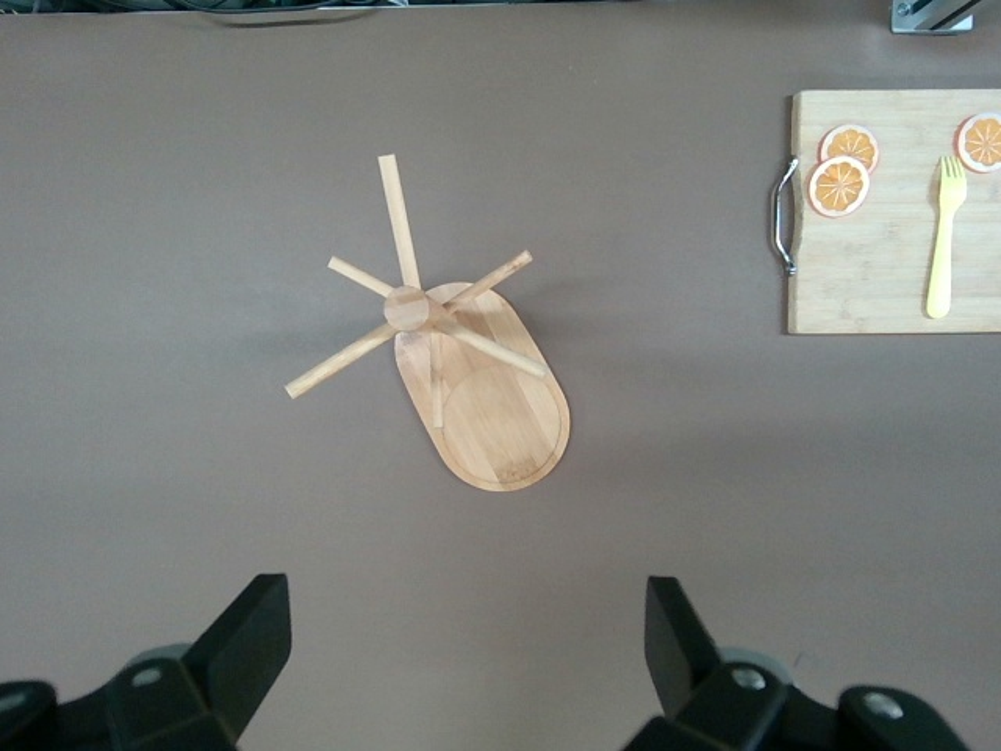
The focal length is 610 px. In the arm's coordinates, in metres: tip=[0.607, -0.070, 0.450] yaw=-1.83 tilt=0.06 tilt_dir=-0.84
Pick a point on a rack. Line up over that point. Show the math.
Rack: pixel (485, 406)
Going straight down, the gripper lands at: (481, 427)
Gap right in the picture: about 0.005 m
Gap up in the picture: about 0.022 m
Picture right, in the arm's axes = (cos(yaw), sin(yaw)) = (cos(-1.83), sin(-1.83)) = (-0.256, -0.967)
Picture up, in the arm's axes = (-sin(yaw), cos(yaw)) = (0.967, -0.256)
Move = gap right * picture right + gap up * picture up = 0.005 * (-0.256, -0.967) + 0.022 * (0.967, -0.256) = (0.020, -0.010) m
Goal = tip + move = (0.607, -0.070) + (0.020, -0.010) = (0.627, -0.080) m
Distance to move = sqrt(0.020^2 + (-0.010)^2) = 0.022 m
Already lined up (within 0.02 m)? 0.022 >= 0.02, so no
